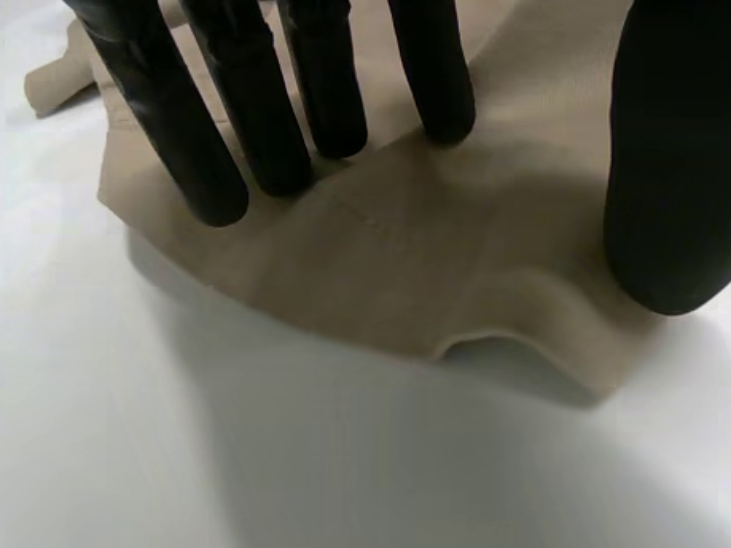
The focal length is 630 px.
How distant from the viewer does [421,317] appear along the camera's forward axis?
5.47 inches

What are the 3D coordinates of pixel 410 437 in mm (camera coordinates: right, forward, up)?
(10, 134, -35)

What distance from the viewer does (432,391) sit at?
14.0cm

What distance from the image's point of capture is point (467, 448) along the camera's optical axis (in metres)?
0.130

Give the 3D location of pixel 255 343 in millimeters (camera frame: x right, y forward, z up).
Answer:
(-27, 157, -17)

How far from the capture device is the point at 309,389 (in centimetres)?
14.6

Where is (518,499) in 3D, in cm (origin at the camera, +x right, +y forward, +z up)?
(3.0, 12.2, -4.4)

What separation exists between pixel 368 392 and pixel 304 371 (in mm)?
17

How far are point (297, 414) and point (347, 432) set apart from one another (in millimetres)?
13

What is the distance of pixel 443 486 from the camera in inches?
4.96

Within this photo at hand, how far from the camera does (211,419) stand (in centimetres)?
14.6

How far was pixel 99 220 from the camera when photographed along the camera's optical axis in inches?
7.96

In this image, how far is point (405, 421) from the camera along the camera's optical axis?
0.136m

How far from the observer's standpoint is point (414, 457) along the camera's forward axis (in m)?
0.131
